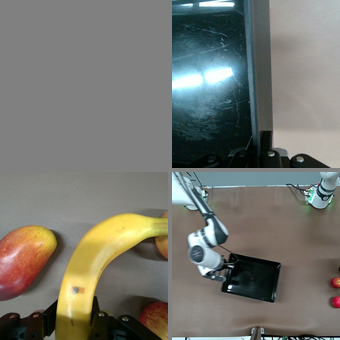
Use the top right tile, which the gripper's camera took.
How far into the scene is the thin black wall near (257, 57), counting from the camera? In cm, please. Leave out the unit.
12.6

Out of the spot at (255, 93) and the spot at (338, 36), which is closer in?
spot at (255, 93)

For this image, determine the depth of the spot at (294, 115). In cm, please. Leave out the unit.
29.5

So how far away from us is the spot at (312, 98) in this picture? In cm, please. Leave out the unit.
27.9

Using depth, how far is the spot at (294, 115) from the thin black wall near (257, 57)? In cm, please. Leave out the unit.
19.5

